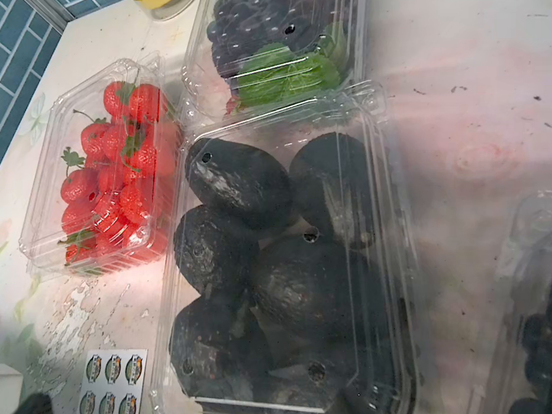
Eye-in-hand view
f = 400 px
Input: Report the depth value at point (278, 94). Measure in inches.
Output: 12.3 inches
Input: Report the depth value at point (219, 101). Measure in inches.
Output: 13.1 inches
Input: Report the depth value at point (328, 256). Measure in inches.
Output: 9.7 inches
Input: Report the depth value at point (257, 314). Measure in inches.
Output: 9.3 inches
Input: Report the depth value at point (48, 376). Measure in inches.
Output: 14.9 inches
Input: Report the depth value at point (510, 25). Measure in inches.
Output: 13.1 inches
